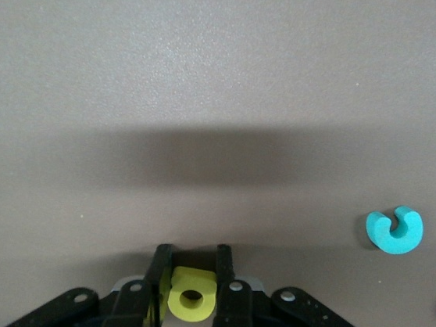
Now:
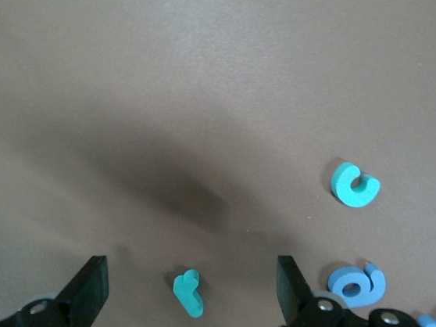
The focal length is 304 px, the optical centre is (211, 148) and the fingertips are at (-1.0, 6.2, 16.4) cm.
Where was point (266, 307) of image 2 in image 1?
out of view
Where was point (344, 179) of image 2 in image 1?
[380, 230]
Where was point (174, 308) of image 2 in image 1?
out of view
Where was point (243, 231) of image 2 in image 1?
out of view
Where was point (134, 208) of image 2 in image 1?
out of view
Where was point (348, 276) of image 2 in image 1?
out of view
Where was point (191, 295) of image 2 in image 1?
out of view
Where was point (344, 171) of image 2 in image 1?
[376, 224]
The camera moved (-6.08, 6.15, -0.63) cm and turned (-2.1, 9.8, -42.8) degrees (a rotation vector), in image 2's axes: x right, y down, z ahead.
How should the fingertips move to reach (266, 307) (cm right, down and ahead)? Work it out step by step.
Match in image 1: out of view, so can't triangulate
Depth: about 18.9 cm
Right of the camera = (x - centre x) * depth / focal length = (266 - 211) * 18.9 / 304 = 3.4 cm
Down from the camera = (y - centre y) * depth / focal length = (307 - 148) * 18.9 / 304 = 9.9 cm
From the fingertips = (right, down, depth) - fingertips = (3.4, 9.9, 18.9) - (-1.0, 6.2, 16.4) = (4.4, 3.7, 2.5) cm
Is that point where the fingertips would close? no
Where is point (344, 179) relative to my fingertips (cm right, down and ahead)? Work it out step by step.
Match in image 1: (380, 230)
Lens distortion: small
With the camera's turn undone = (380, 230) rotated by (2.1, -9.8, 42.8) degrees = (232, 284)
Shift in x = 232 - 344 = -112 px
Pixels from centre = 232 - 211 = 21 px
Depth = (focal length * move right - pixels from centre * move ahead) / shift = (304 * (-6.08) - 21 * (-0.63)) / (-112) = (-1848.32 - (-13.23)) / (-112) = -1835.09 / (-112) = 16.4 cm
Right of the camera = (x - centre x) * depth / focal length = (344 - 211) * 16.4 / 304 = 7.2 cm
Down from the camera = (y - centre y) * depth / focal length = (179 - 148) * 16.4 / 304 = 1.7 cm
From the fingertips = (right, down, depth) - fingertips = (7.2, 1.7, 16.4) - (-1.0, 6.2, 16.4) = (8.2, -4.5, 0.0) cm
Is that point where the fingertips would close? no
